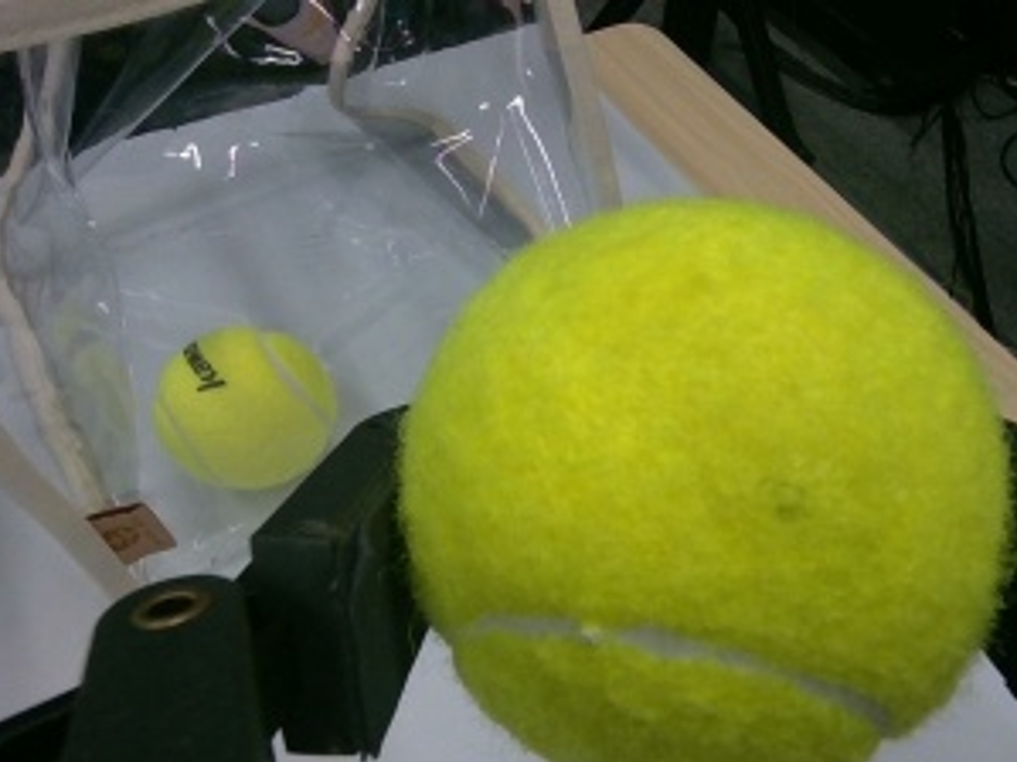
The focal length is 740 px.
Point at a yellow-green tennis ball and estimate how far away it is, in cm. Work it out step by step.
Location: (243, 409)
Edges: (244, 328), (244, 488)
Size in pixels = 488 - 328 = 160 px
Actual size ≈ 6.3 cm
Distance from the camera = focal length * actual size / size in pixels = 740 * 6.3 / 160 = 29.1 cm
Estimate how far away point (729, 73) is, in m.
1.558
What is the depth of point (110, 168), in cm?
41.3
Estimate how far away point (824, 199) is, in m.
0.478
